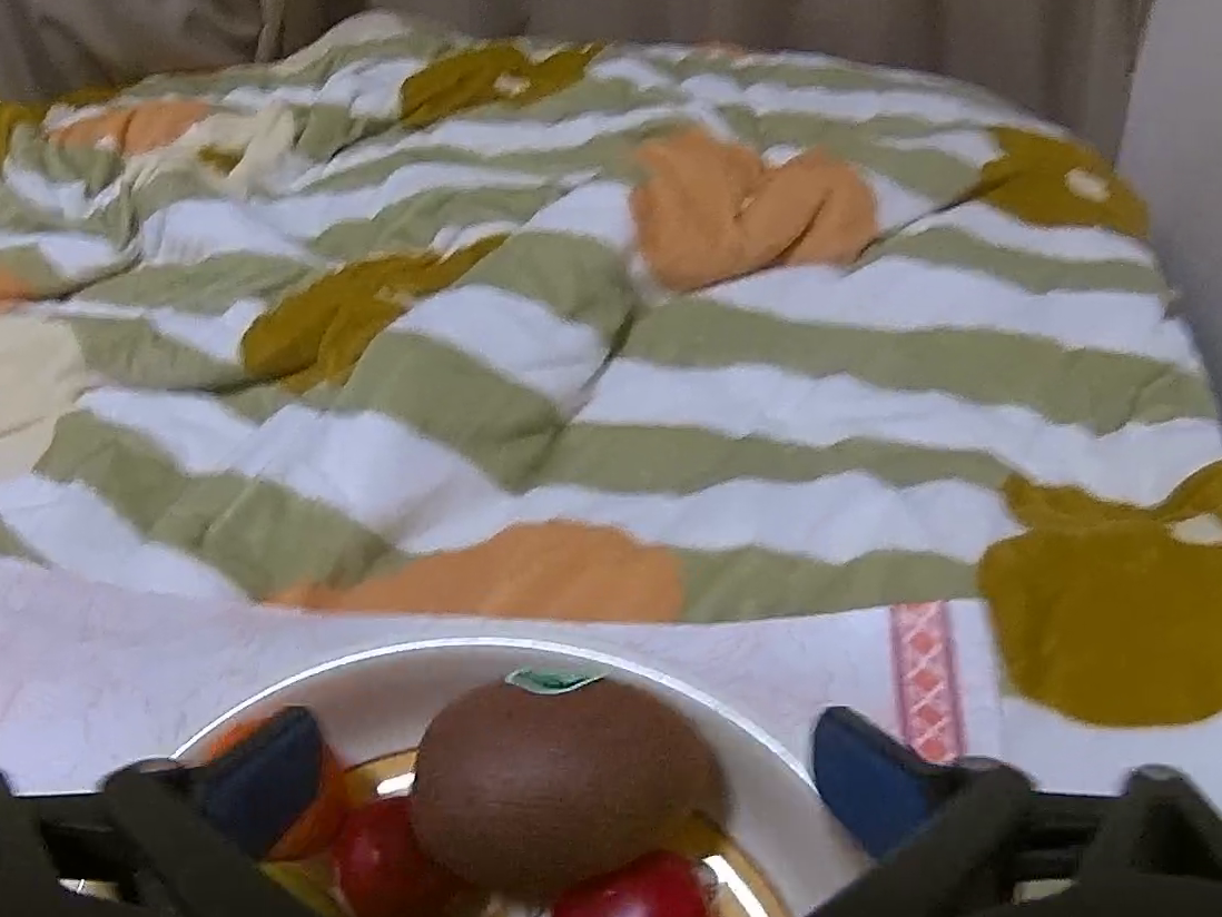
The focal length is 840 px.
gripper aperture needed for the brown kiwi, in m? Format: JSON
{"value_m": 0.04}
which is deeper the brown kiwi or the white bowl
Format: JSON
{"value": "white bowl"}
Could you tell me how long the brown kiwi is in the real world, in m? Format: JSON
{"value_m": 0.06}
